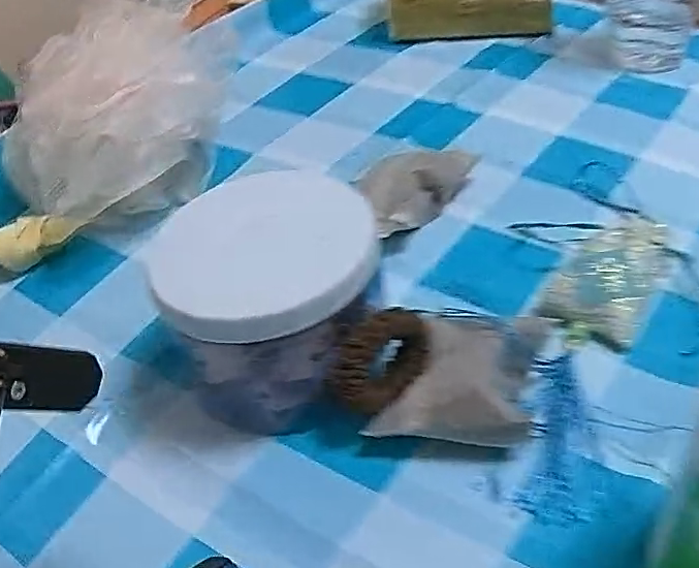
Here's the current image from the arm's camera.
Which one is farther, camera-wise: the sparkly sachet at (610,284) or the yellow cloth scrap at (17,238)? the yellow cloth scrap
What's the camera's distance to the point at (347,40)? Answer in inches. around 24.6 in
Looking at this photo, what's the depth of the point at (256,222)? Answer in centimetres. around 32.3 cm
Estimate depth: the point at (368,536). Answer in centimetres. around 28.1 cm
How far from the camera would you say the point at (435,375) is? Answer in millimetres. around 309 mm
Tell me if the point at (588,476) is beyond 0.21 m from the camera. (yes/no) yes
